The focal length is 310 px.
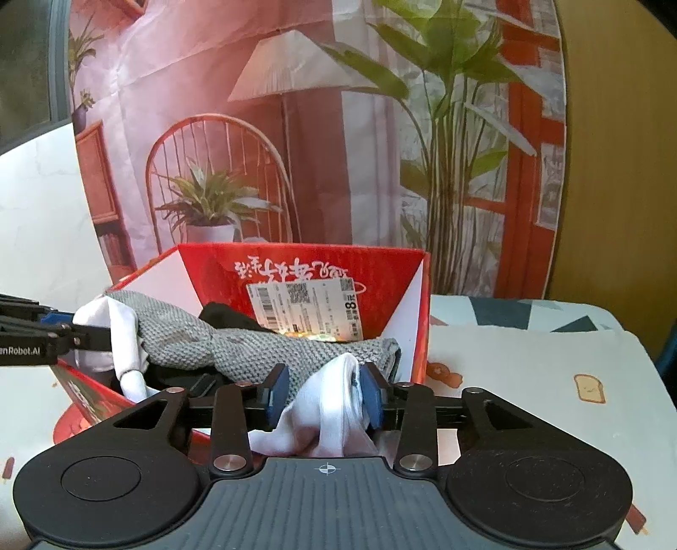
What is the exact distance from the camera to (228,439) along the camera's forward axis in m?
0.064

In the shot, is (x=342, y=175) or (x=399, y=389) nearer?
(x=399, y=389)

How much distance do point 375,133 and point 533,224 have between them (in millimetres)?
321

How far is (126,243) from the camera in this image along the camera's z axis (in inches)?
31.79

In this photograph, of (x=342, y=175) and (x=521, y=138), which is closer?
(x=521, y=138)

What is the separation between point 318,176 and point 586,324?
0.524 meters

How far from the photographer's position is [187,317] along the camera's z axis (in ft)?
0.866

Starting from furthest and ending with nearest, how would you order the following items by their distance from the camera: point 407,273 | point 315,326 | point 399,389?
point 315,326 > point 407,273 > point 399,389

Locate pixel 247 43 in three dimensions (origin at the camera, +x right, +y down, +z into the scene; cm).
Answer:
(-14.6, -47.5, 44.4)

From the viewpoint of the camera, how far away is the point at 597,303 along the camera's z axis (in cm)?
42.8

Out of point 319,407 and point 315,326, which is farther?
point 315,326

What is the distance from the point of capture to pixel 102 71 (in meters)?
0.533

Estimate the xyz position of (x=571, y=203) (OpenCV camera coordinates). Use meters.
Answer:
(0.427, -0.160, 0.409)

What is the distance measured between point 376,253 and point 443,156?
293 millimetres

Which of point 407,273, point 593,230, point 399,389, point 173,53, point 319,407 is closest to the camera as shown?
point 399,389

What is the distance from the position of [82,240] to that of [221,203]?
772mm

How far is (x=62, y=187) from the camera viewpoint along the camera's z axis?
825 millimetres

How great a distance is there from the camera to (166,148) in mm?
612

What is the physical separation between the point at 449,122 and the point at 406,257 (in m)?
0.310

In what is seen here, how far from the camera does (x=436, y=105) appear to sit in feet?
1.395

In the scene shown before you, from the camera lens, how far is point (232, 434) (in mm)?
67

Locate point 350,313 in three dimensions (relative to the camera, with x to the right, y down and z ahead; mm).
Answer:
(27, 19, 339)

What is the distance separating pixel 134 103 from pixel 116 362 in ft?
2.350
